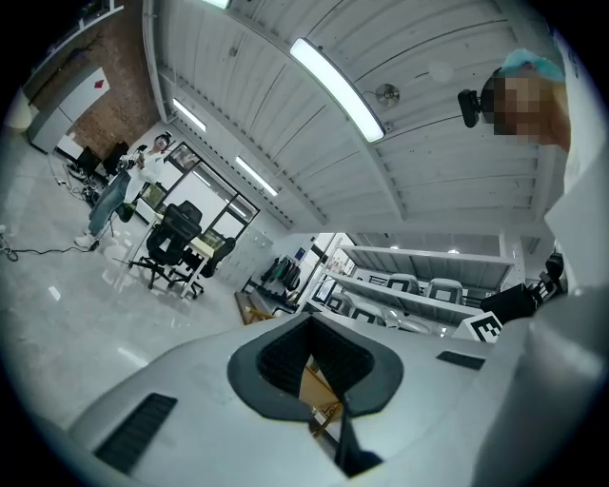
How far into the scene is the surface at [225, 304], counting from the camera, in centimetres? Estimated at 251.4 centimetres.
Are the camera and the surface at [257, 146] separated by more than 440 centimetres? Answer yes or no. No.
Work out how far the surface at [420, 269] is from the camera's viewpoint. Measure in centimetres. It's 137.1 centimetres away.
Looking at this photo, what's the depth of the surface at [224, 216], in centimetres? The camera is 427.4 centimetres from the surface at [224, 216].
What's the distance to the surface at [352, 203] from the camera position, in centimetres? Approximately 269.7 centimetres.
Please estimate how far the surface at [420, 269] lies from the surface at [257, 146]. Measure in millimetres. I get 3506 millimetres.
